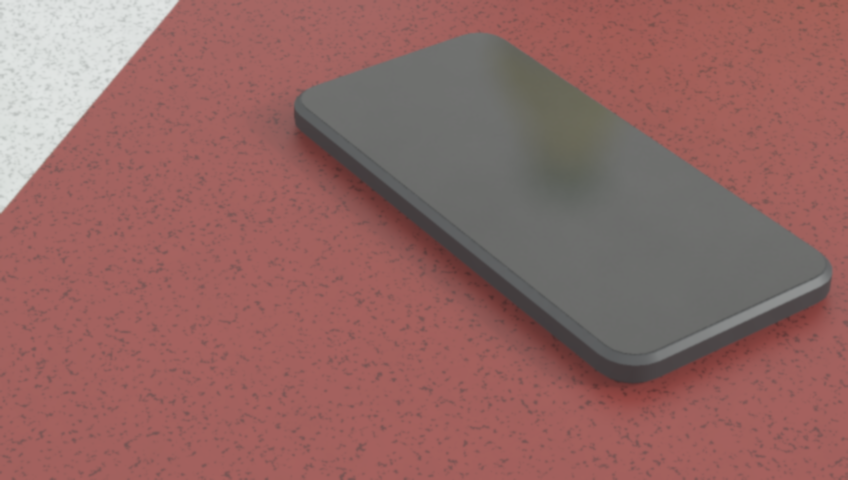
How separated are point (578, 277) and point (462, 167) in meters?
0.055

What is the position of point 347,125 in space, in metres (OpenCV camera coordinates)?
(-0.020, -0.030, 0.547)

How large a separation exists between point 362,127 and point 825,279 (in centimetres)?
13.0

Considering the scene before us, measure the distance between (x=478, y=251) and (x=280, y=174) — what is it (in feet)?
0.223

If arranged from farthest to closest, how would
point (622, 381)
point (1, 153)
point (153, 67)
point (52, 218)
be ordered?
point (1, 153)
point (153, 67)
point (52, 218)
point (622, 381)

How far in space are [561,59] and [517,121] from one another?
0.051 meters

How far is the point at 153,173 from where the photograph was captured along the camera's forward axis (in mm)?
542

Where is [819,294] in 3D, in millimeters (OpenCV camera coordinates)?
(95, 13, 495)

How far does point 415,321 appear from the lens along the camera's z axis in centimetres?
49.1

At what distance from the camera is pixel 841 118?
56.9 centimetres

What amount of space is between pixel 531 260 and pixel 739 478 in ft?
0.266

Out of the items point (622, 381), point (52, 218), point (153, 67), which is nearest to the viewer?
point (622, 381)

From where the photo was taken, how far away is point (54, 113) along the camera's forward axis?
205.7cm

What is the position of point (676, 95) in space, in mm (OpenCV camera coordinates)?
(71, -40, 578)

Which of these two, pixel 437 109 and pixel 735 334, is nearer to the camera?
pixel 735 334

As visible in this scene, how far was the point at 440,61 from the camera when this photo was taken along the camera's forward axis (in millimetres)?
576

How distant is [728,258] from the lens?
1.639 ft

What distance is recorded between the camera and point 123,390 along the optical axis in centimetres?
46.8

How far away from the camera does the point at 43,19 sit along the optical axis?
7.262ft

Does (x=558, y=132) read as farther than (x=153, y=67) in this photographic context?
No

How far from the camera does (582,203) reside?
51.8 centimetres

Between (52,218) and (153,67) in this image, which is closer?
(52,218)

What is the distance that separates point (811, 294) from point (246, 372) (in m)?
0.136
